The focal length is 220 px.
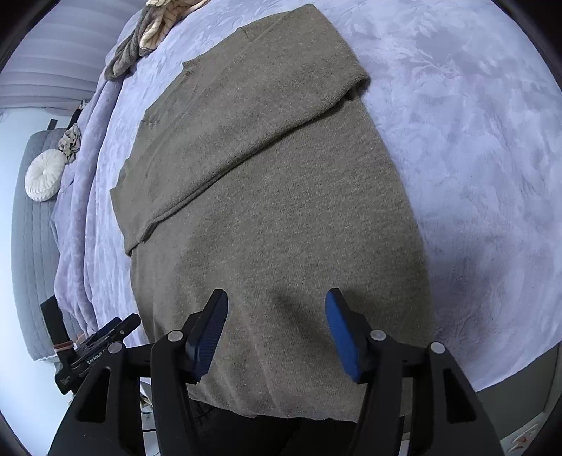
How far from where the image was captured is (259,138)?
0.546 feet

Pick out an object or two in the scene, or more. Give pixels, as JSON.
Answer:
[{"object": "patterned cloth", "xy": [71, 139]}]

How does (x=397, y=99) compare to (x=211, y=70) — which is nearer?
(x=397, y=99)

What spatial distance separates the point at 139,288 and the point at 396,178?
356 millimetres

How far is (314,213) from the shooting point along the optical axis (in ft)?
0.49

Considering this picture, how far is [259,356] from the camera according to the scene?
17.1 centimetres

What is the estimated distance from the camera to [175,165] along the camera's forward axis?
0.23 m

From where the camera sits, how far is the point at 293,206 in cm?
15.6

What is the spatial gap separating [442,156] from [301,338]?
0.549ft

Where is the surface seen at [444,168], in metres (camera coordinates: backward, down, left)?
(-0.105, -0.047, -0.111)

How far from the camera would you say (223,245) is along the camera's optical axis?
0.19m

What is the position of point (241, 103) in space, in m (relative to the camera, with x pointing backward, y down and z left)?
(-0.178, -0.132, 0.035)

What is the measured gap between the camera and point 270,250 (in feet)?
0.54

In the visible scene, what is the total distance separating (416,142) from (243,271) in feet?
0.55

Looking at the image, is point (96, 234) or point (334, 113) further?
point (96, 234)

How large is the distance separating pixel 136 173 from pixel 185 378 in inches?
13.45

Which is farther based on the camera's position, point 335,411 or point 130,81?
point 130,81

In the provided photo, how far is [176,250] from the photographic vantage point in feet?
0.74
